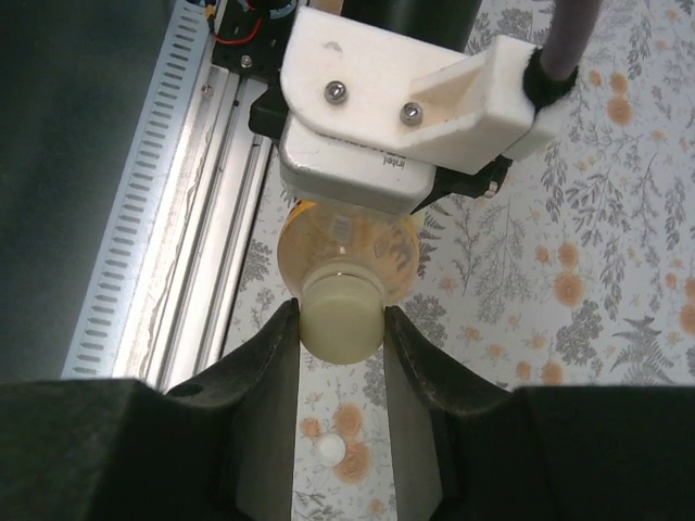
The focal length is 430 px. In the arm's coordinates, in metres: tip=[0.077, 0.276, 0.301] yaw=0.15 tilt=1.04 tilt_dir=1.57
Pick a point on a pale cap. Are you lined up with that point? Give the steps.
Pale cap: at (340, 315)
Going straight down, the gripper lands at: (344, 313)
Error right in the picture ≈ -0.003 m
Error up in the picture ≈ -0.001 m
Picture right, in the arm's axes = (cos(yaw), sin(yaw)) = (cos(0.15), sin(0.15)) = (0.989, 0.149)
Picture up, in the arm's axes = (-sin(yaw), cos(yaw)) = (-0.149, 0.989)
Move = error right × picture right + error up × picture up = -0.003 × (0.989, 0.149) + (-0.001) × (-0.149, 0.989) = (-0.003, -0.001) m
Goal = tip + move = (0.077, 0.276) + (-0.003, -0.001) = (0.074, 0.275) m
Distance to move = √((-0.003)² + (-0.001)²) = 0.003 m
Lined up (within 0.02 m)? 0.003 < 0.02, so yes
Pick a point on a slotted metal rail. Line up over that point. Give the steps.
Slotted metal rail: at (129, 223)
Going straight down, the gripper lands at: (344, 313)
Error right in the picture ≈ -0.141 m
Error up in the picture ≈ 0.091 m
Picture right, in the arm's axes = (cos(yaw), sin(yaw)) = (cos(0.15), sin(0.15)) = (0.989, 0.149)
Picture up, in the arm's axes = (-sin(yaw), cos(yaw)) = (-0.149, 0.989)
Move = error right × picture right + error up × picture up = -0.141 × (0.989, 0.149) + 0.091 × (-0.149, 0.989) = (-0.153, 0.069) m
Goal = tip + move = (0.077, 0.276) + (-0.153, 0.069) = (-0.076, 0.345) m
Distance to move = √((-0.153)² + 0.069²) = 0.168 m
Lined up already (within 0.02 m)? 0.168 ≥ 0.02, so no
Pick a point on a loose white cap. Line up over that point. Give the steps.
Loose white cap: at (329, 447)
Going straight down, the gripper lands at: (344, 313)
Error right in the picture ≈ 0.059 m, after correcting for the viewing angle (in raw pixels, the point is left of the landing spot)
Error up in the picture ≈ -0.125 m
Picture right, in the arm's axes = (cos(yaw), sin(yaw)) = (cos(0.15), sin(0.15)) = (0.989, 0.149)
Picture up, in the arm's axes = (-sin(yaw), cos(yaw)) = (-0.149, 0.989)
Move = error right × picture right + error up × picture up = 0.059 × (0.989, 0.149) + (-0.125) × (-0.149, 0.989) = (0.077, -0.115) m
Goal = tip + move = (0.077, 0.276) + (0.077, -0.115) = (0.154, 0.161) m
Distance to move = √(0.077² + (-0.115)²) = 0.138 m
Lined up already (within 0.02 m)? 0.138 ≥ 0.02, so no
